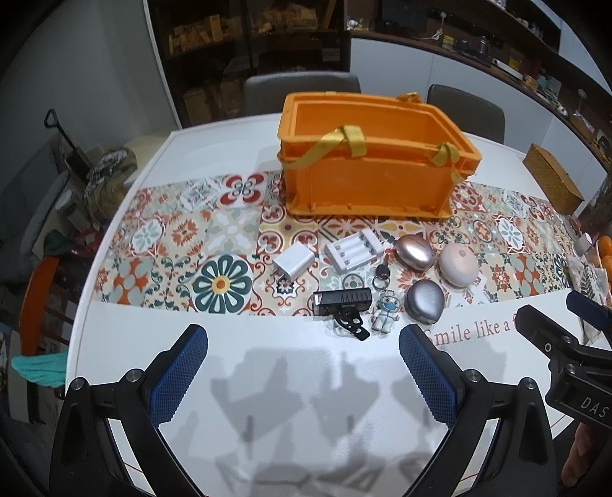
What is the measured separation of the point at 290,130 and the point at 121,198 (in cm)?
114.9

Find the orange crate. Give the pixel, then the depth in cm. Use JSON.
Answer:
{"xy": [367, 184], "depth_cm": 32.0}

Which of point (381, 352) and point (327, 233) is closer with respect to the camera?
point (381, 352)

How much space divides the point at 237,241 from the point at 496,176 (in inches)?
26.64

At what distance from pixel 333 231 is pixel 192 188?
308 mm

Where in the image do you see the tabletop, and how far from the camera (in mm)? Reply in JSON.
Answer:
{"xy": [268, 382], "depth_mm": 252}

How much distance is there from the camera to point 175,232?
1.237 feet

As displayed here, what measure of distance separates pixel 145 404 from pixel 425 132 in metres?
0.54

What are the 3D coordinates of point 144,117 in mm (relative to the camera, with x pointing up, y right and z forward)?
(987, -1098, 1124)

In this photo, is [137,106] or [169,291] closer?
[169,291]

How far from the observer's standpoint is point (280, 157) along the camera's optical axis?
298 millimetres

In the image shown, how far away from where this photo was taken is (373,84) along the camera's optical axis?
0.80 metres

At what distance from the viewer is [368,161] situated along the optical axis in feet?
0.90

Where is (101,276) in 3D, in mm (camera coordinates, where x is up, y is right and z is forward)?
(-32, -395, 334)

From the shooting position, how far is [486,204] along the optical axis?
0.39 m

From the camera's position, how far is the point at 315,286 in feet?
1.03

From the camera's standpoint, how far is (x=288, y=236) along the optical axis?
0.36 meters

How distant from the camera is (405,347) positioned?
10.3cm

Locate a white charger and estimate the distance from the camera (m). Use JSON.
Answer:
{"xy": [292, 265], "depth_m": 0.307}
